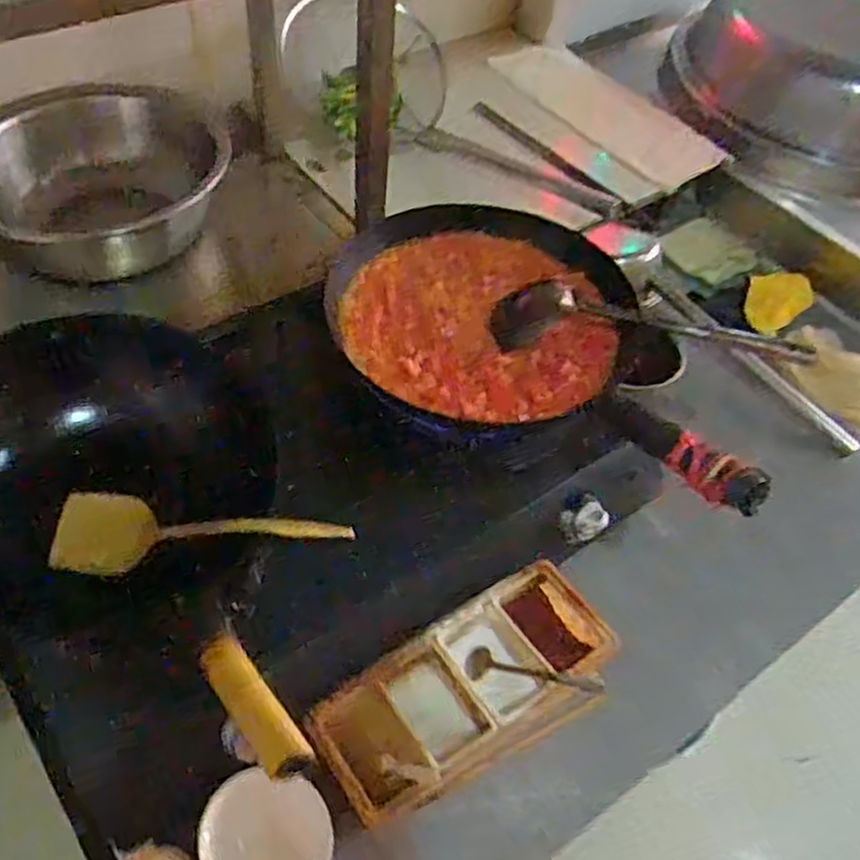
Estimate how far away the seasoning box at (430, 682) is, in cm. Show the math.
Edges: (334, 778), (598, 613)
Real span ≈ 30.7 cm
Span in the image = √((598 - 334)² + (778 - 613)²) = 311 px
Focal length ≈ 760 px
Distance from the camera = focal length × real span / span in the image = 760 × 30.7 / 311 = 75.0 cm
